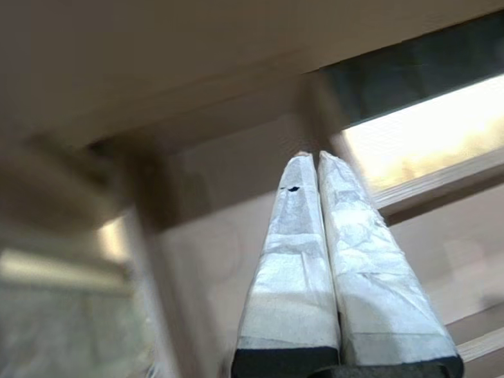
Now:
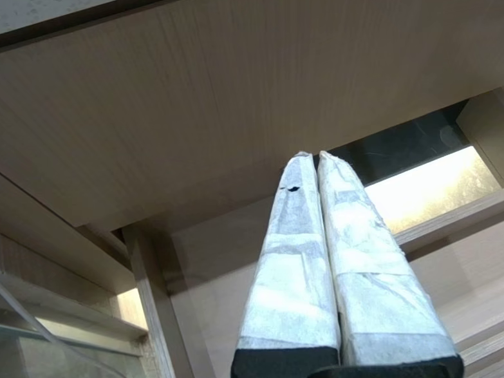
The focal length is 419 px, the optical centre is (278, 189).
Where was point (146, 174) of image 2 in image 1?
[119, 54]
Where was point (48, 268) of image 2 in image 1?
out of view
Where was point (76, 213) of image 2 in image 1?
[21, 110]
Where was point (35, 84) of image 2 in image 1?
out of view
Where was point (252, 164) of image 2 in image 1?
[273, 56]
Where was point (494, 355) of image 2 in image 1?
out of view
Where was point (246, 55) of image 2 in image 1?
out of view
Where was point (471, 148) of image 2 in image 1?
out of view
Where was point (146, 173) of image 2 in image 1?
[119, 52]
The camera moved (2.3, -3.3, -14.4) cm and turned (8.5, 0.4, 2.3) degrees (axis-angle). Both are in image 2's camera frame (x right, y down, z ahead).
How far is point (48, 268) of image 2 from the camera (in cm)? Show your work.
Same point in image 1: out of view, so can't triangulate
Depth by eye ≈ 54.6 cm
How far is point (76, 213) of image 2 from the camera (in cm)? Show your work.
Same point in image 1: (21, 110)
Lens distortion: small
Corrected for the turn = (21, 110) rotated by (-8.5, -0.4, -2.3) degrees = (19, 183)
Disparity in x = 19 − 76 = -57 px
Pixels from centre = 19 − 278 = -259 px
Depth = (focal length × move right − pixels from centre × move ahead) ÷ disparity = (419 × 2.3 − (-259) × (-14.4)) ÷ (-57) = (963.7 − 3729.6) ÷ (-57) = -2765.9 ÷ (-57) = 48.5 cm
